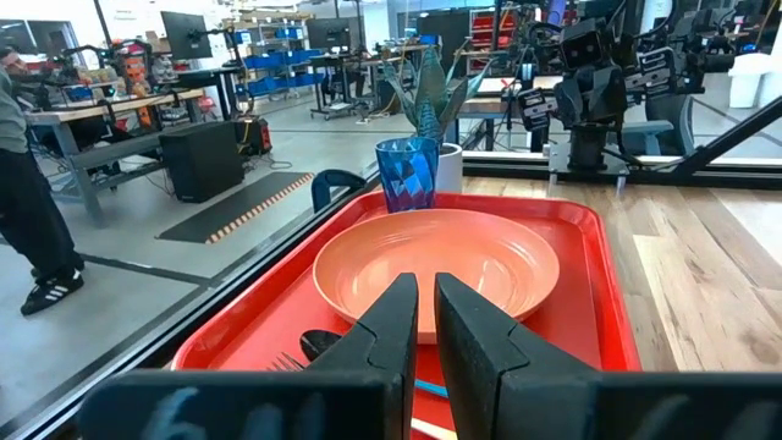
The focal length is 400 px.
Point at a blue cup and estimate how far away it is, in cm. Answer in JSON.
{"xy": [408, 154], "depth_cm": 51.4}
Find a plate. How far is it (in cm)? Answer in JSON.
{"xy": [468, 243], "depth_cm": 48.7}
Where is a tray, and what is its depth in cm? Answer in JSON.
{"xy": [277, 309], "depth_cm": 40.6}
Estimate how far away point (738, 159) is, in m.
0.682
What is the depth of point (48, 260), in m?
2.183
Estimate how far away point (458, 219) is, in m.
0.507
